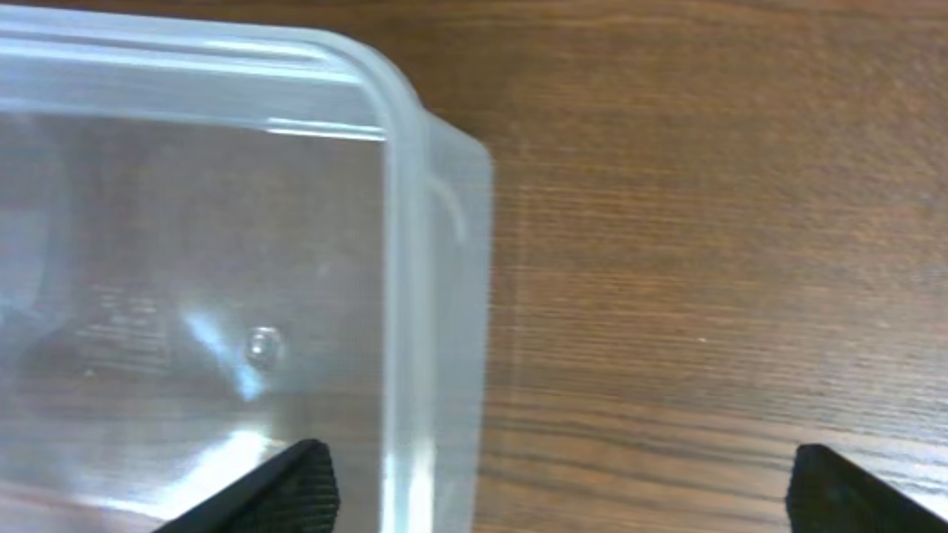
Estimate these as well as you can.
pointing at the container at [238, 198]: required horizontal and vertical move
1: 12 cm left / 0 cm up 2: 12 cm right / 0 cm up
1
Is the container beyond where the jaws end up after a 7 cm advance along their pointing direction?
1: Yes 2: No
1
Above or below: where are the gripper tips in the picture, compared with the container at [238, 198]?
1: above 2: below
2
